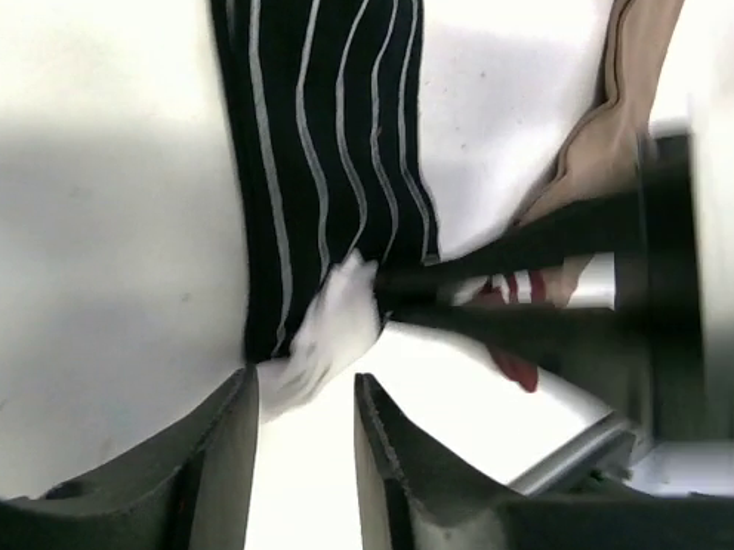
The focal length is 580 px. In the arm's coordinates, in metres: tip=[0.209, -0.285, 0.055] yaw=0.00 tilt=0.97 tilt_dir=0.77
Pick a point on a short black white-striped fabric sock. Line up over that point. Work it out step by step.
Short black white-striped fabric sock: pixel (318, 33)
Where the gripper would land: (200, 342)
Gap right in the picture ~ 0.039 m
Gap up in the picture ~ 0.092 m
Picture right, in the arm's axes = (cos(yaw), sin(yaw)) = (cos(0.00), sin(0.00)) = (1.000, 0.000)
Picture up, in the arm's axes = (-sin(yaw), cos(yaw)) = (0.000, 1.000)
Move = gap right * picture right + gap up * picture up = 0.039 * (1.000, 0.000) + 0.092 * (0.000, 1.000) = (0.039, 0.092) m
New position = tip + move = (0.209, -0.285) + (0.039, 0.092) = (0.248, -0.193) m
Length of the move = sqrt(0.039**2 + 0.092**2) = 0.100 m
Lined up before moving (within 0.02 m)? 0.100 >= 0.02, so no
